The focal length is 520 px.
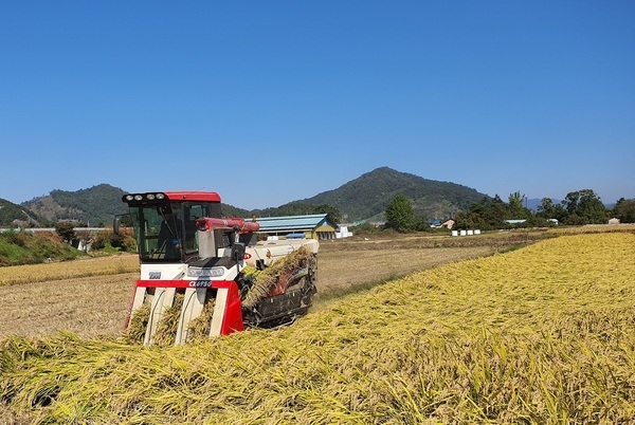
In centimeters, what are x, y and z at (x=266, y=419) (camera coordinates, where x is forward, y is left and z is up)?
(392, 38, -155)

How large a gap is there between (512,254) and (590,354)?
1630 cm

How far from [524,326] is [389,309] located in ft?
7.78

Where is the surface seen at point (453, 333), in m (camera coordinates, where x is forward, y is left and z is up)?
(5.71, -1.48, -1.32)

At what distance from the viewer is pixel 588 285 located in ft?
31.5

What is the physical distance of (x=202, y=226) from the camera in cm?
841

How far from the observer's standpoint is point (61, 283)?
73.5ft

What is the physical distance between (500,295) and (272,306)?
392cm

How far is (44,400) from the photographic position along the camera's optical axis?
530 centimetres

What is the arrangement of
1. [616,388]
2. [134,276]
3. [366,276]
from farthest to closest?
[134,276]
[366,276]
[616,388]

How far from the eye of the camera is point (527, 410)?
357cm

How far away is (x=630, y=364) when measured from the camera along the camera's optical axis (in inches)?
167

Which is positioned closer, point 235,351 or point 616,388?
point 616,388

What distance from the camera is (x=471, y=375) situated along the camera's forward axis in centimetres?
413

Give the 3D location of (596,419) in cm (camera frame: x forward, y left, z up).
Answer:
(345, -183, -136)

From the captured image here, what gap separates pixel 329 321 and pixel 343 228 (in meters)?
72.3

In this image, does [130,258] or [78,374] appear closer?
[78,374]

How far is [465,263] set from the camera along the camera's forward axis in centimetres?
1530

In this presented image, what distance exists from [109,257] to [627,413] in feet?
142

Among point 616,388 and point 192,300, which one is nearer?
point 616,388

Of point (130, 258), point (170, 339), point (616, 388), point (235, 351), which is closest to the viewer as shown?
point (616, 388)

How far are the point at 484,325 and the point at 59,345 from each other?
5134mm

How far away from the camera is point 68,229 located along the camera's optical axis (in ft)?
158
